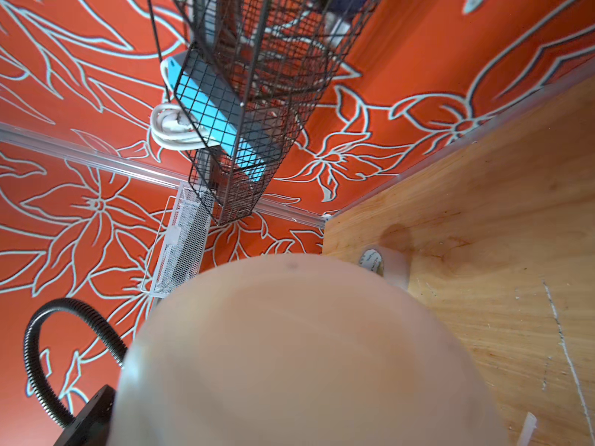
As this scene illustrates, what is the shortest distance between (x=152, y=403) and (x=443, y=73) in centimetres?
40.2

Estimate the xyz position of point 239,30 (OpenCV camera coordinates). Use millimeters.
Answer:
(-70, -216, 292)

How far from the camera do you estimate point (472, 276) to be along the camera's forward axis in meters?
0.325

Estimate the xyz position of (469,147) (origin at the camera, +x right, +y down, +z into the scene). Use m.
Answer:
(0.246, -0.102, 0.367)

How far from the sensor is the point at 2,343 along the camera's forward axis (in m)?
0.520

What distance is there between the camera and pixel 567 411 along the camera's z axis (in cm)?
22.6

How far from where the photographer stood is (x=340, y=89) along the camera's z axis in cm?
36.1

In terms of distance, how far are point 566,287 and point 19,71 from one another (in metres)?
0.800

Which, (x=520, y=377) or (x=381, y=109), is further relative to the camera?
(x=381, y=109)

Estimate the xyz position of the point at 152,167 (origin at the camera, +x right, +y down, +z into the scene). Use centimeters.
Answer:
(-40.5, -14.5, 67.5)

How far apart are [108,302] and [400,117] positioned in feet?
2.445

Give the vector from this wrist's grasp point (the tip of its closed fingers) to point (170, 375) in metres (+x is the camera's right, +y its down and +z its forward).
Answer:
(-0.048, 0.009, 0.004)

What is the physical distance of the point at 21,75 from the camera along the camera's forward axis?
40.8cm

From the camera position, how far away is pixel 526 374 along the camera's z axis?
0.841ft

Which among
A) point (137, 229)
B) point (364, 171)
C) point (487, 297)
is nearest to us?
point (487, 297)

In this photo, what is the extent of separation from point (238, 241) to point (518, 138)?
0.644 meters

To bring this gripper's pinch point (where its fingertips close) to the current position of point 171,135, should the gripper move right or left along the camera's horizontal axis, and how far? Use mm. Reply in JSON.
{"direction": "left", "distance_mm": 162}

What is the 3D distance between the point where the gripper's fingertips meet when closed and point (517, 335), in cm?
29.3

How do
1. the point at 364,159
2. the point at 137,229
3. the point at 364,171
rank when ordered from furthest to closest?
the point at 137,229
the point at 364,171
the point at 364,159

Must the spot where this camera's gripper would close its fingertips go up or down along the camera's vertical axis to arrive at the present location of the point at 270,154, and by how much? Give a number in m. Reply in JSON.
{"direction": "up", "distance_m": 0.121}

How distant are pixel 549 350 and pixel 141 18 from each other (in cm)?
55.1

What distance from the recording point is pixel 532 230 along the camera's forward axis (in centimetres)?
27.6

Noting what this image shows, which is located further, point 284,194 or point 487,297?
point 284,194

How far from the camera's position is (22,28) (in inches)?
12.77

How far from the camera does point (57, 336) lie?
556mm

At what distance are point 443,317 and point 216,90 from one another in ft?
1.302

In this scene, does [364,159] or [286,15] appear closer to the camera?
[286,15]
